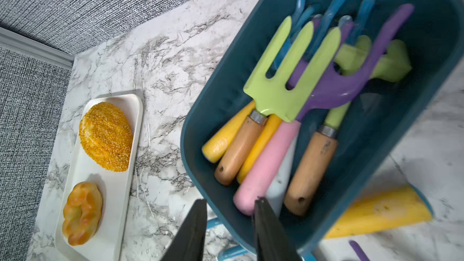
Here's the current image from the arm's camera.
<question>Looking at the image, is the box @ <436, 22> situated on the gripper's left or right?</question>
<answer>Right.</answer>
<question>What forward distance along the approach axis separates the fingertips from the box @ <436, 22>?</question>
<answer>85 mm.</answer>
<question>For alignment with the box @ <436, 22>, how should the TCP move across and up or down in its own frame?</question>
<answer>154 mm right, then 81 mm up.</answer>
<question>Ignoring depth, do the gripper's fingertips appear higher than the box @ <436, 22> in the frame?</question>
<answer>No.</answer>
